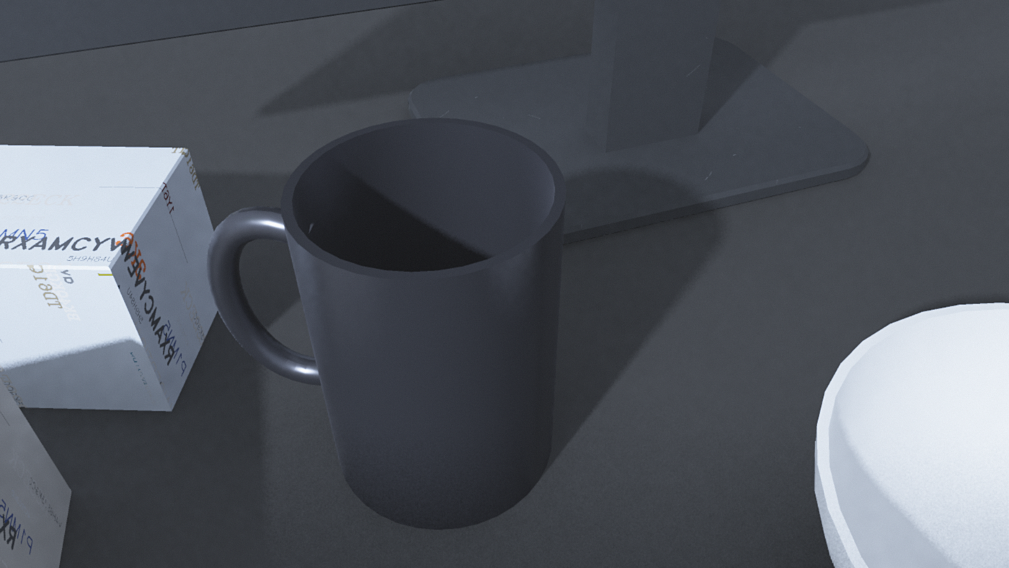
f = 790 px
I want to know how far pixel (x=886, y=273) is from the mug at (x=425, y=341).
24.6 cm
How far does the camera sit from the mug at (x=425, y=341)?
20.0 cm
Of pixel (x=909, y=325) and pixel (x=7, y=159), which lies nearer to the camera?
Pixel (x=909, y=325)
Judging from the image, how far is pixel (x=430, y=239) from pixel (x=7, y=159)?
16.7 cm
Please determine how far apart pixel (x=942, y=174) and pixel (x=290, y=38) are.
41.6 cm
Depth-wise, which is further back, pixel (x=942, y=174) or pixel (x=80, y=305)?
Pixel (x=942, y=174)
